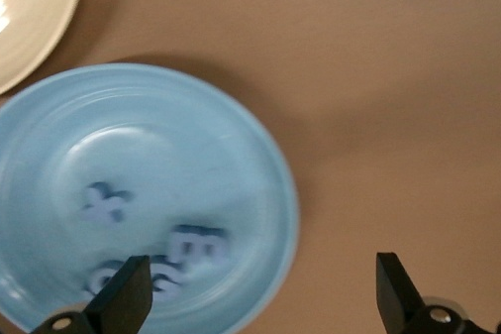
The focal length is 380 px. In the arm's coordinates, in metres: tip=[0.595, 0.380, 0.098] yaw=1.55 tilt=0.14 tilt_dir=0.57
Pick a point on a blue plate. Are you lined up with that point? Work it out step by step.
Blue plate: pixel (111, 163)
Where the gripper would land: (259, 180)
Offset right in the picture: about -0.093 m
Offset up in the picture: about 0.014 m
Picture right, in the arm's axes = (cos(yaw), sin(yaw)) = (cos(1.55), sin(1.55)) = (0.021, 1.000)
Picture up, in the arm's axes = (-sin(yaw), cos(yaw)) = (-1.000, 0.021)
Move = offset right * picture right + offset up * picture up = -0.093 * (0.021, 1.000) + 0.014 * (-1.000, 0.021) = (-0.016, -0.093) m
New position = tip + move = (0.595, 0.380) + (-0.016, -0.093) = (0.579, 0.287) m
Distance to move = sqrt((-0.016)^2 + (-0.093)^2) = 0.094 m
Lined up (within 0.02 m)? 0.094 >= 0.02, so no
